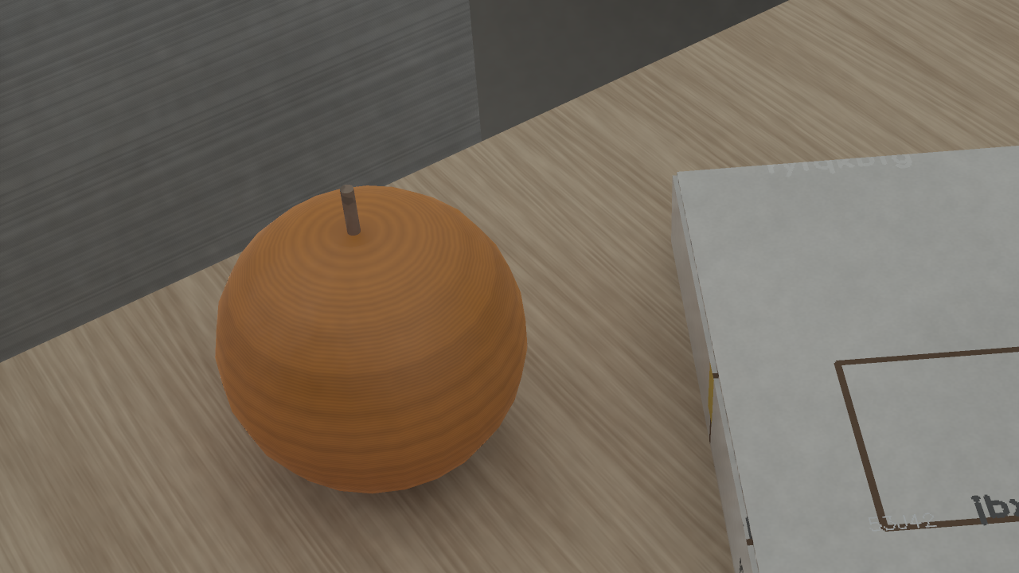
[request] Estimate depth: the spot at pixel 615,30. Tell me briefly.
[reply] It's about 1.888 m away.
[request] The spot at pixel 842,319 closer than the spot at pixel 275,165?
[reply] Yes.
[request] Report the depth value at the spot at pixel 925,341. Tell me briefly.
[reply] I'd say 0.298 m.
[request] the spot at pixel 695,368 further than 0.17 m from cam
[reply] Yes.
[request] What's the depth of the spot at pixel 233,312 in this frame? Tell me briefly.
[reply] It's about 0.280 m away.
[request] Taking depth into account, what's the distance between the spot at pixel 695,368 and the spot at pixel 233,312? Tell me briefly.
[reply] About 0.102 m apart.
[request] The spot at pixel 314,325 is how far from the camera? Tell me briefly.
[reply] About 0.269 m.
